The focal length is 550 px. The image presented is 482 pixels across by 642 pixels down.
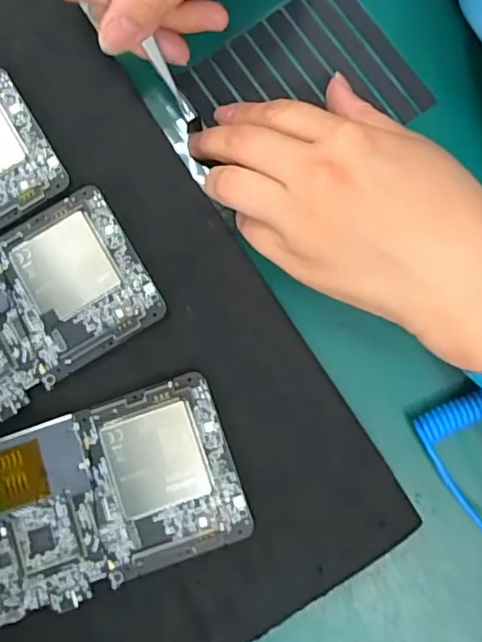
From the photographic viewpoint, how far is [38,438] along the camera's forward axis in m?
0.255

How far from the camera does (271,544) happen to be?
27.2 centimetres

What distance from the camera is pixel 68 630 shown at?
0.260 metres

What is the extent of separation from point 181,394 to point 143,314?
0.040 meters

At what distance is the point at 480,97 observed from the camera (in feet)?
0.915

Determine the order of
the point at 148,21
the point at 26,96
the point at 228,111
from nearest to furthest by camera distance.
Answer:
the point at 148,21, the point at 26,96, the point at 228,111

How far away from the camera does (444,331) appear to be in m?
0.226

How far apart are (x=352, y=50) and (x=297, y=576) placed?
25.6cm

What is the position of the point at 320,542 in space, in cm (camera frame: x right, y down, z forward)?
(3.3, 9.3, 27.3)

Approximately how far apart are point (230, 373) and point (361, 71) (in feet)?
0.563

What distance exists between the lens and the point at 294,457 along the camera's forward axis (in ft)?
0.890

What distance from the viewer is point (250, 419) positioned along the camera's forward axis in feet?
0.876

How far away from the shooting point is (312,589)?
0.273 m

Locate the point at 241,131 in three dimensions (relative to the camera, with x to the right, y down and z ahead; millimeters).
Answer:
(0, -87, 239)

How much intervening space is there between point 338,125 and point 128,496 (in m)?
0.185

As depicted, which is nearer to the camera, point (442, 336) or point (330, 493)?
point (442, 336)

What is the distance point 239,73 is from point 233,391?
0.165 meters

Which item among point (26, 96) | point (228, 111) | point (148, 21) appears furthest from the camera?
point (228, 111)

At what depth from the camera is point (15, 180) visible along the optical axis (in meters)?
0.248

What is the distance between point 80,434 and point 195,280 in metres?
0.086

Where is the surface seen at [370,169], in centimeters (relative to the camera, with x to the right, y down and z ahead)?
(5.1, -6.1, 21.5)

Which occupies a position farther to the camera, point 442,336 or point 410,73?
point 410,73

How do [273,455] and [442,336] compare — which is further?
[273,455]
